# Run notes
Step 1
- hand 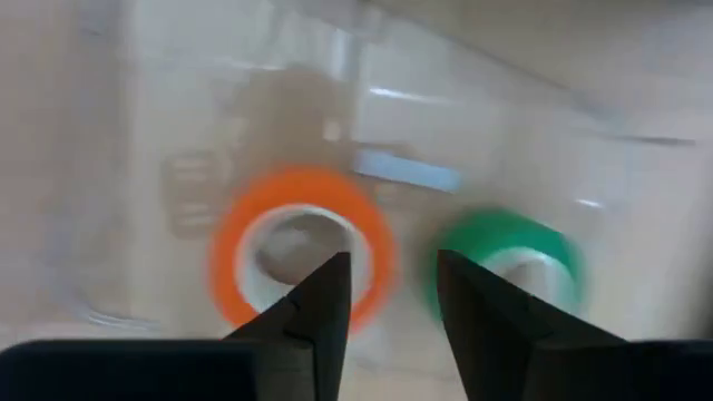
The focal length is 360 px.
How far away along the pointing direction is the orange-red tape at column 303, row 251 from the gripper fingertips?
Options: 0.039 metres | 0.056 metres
0.039 metres

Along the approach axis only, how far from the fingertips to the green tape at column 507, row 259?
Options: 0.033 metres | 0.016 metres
0.033 metres

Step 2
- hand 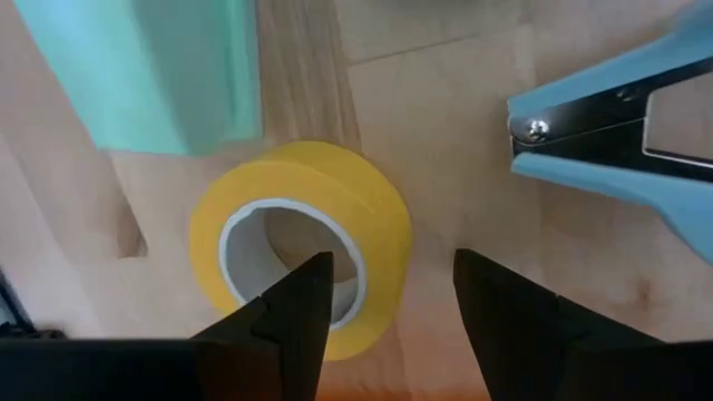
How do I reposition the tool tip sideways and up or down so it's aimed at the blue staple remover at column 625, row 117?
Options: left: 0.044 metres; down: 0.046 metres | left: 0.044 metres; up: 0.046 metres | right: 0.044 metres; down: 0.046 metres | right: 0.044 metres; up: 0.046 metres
right: 0.044 metres; up: 0.046 metres

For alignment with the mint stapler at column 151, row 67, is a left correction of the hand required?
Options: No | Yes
Yes

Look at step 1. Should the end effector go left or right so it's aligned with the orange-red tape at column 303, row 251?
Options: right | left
left

